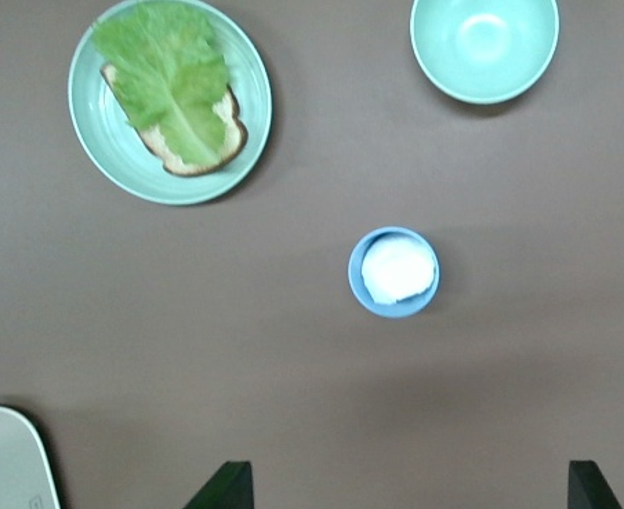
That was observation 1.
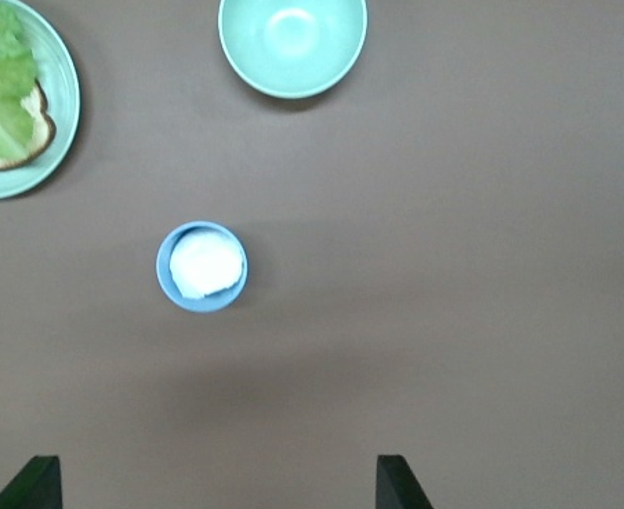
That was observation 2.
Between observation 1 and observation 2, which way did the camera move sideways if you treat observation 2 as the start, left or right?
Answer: left
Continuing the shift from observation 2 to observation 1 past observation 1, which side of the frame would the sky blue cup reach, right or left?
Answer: right
